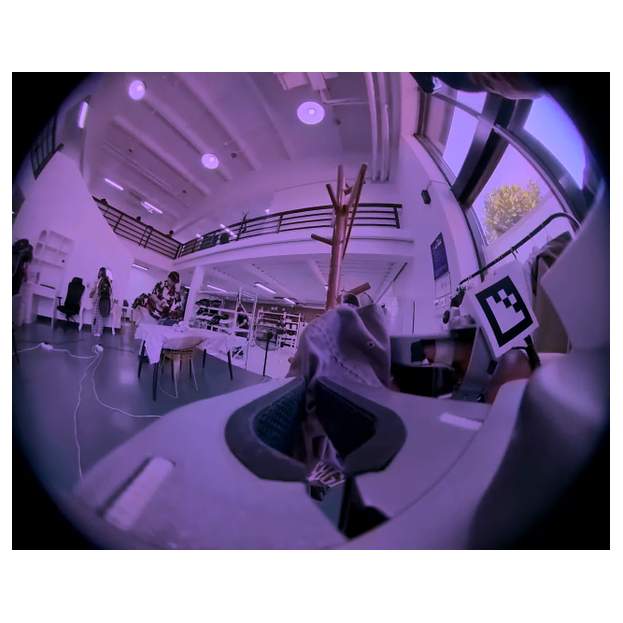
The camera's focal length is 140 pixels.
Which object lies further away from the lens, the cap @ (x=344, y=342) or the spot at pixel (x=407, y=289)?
the spot at pixel (x=407, y=289)

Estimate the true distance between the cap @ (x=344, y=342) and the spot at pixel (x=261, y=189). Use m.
roughly 5.09 metres

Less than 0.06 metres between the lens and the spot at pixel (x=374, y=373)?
no

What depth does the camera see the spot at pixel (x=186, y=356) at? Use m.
roughly 1.39 metres

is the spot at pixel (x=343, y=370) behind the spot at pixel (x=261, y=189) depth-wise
no

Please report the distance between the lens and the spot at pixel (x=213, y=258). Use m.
roughly 3.31 metres

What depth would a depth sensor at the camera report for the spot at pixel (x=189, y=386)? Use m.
roughly 1.40 metres

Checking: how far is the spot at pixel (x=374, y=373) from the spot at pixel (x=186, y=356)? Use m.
roughly 2.13 metres

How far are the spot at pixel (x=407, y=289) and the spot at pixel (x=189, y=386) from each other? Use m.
roughly 3.65 metres

